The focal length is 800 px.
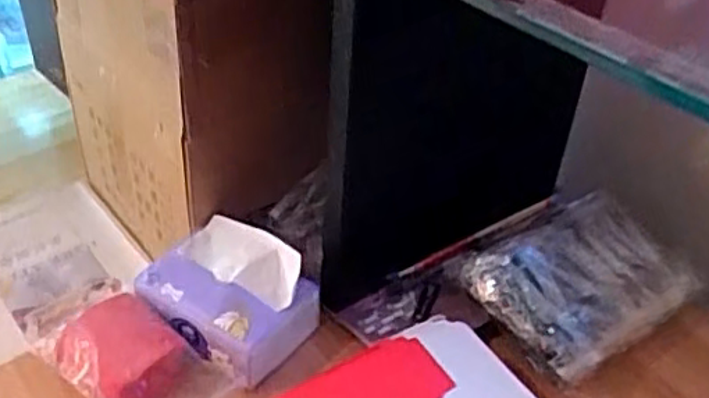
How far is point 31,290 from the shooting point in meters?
0.808

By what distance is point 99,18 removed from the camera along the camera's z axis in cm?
74.8

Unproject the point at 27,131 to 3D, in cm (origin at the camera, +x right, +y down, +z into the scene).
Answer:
(-46.0, -9.5, 110.7)

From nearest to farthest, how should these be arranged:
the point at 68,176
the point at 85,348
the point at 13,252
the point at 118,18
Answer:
the point at 85,348 < the point at 118,18 < the point at 13,252 < the point at 68,176

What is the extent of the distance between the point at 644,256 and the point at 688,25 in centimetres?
24.9

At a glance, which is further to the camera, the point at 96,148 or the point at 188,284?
the point at 96,148

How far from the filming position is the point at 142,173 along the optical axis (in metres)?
0.786

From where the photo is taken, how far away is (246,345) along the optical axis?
2.130 feet

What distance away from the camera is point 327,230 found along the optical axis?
0.760m

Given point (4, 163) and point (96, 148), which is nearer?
point (96, 148)

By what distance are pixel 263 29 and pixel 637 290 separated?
0.401 m

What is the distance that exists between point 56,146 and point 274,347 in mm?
527

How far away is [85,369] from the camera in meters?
0.630

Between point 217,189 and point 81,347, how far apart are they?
0.199 metres

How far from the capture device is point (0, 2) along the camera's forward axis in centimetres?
129.6

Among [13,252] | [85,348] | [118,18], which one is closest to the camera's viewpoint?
[85,348]

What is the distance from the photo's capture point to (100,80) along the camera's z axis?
76.6 cm

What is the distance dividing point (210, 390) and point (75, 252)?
301 millimetres

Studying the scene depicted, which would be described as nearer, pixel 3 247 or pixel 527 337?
pixel 527 337

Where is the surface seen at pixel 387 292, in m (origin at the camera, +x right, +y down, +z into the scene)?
(0.031, 0.090, 0.763)

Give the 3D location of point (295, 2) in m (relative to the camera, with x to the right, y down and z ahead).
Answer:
(-0.048, -0.158, 0.646)

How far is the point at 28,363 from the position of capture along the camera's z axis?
66.9cm

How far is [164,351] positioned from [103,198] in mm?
304
